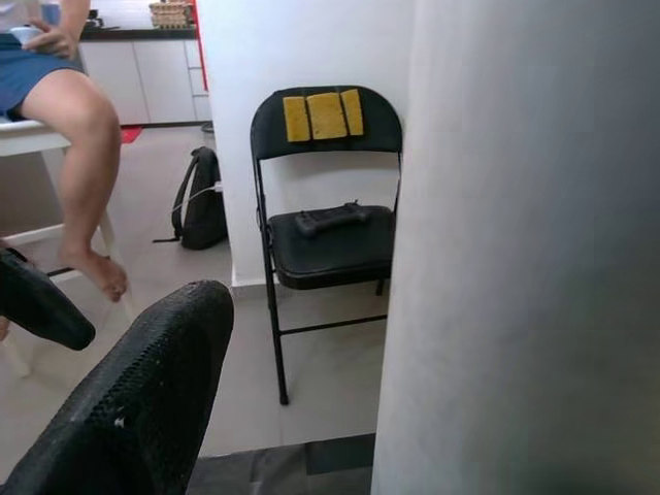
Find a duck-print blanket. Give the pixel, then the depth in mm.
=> Not in the image
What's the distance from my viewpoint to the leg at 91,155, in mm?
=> Approx. 888 mm
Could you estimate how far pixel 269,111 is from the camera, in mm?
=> Approx. 942 mm
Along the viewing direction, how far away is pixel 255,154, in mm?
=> Approx. 958 mm
